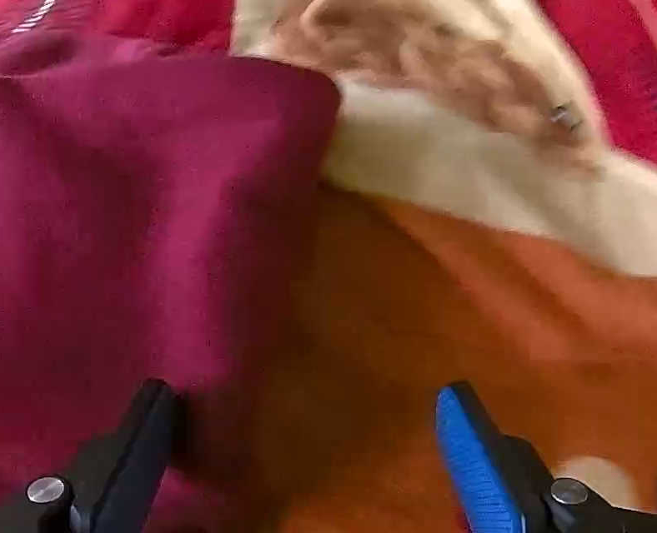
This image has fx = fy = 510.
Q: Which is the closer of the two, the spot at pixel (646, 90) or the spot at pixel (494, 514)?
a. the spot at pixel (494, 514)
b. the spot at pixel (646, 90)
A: a
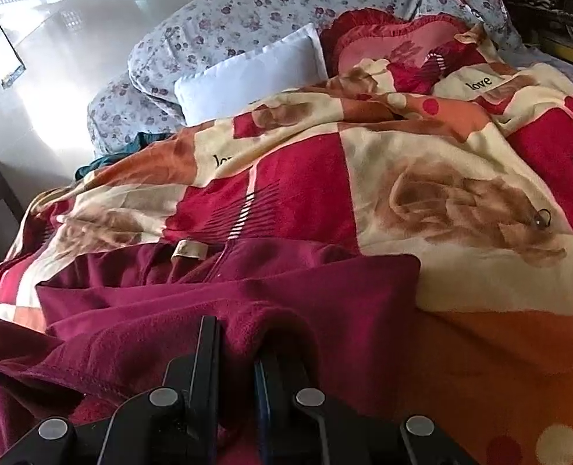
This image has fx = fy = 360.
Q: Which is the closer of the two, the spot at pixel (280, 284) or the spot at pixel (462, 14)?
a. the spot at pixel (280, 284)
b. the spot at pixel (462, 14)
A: a
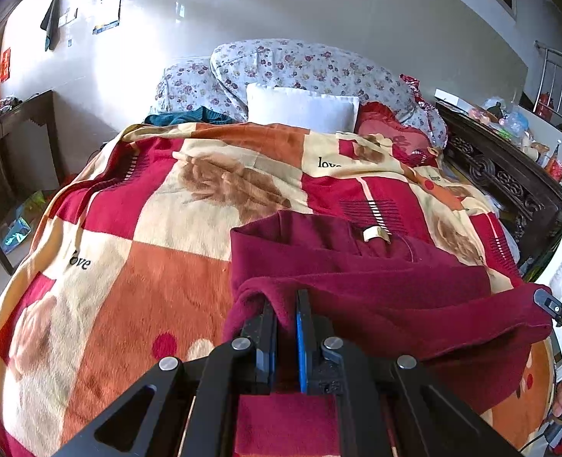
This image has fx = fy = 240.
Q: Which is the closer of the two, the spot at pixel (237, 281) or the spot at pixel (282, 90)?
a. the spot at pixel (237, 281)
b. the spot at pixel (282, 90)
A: a
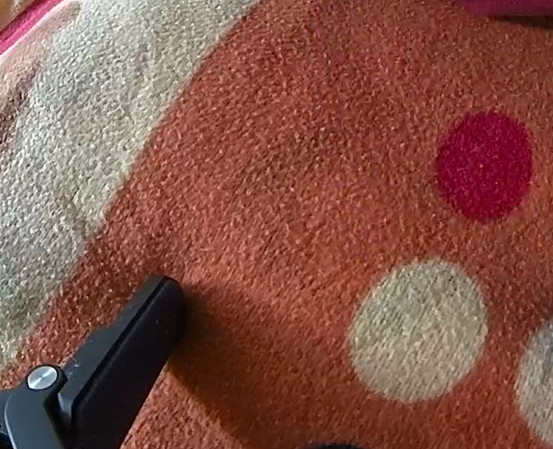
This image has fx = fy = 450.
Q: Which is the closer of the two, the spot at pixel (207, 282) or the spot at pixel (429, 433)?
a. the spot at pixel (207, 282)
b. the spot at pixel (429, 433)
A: b
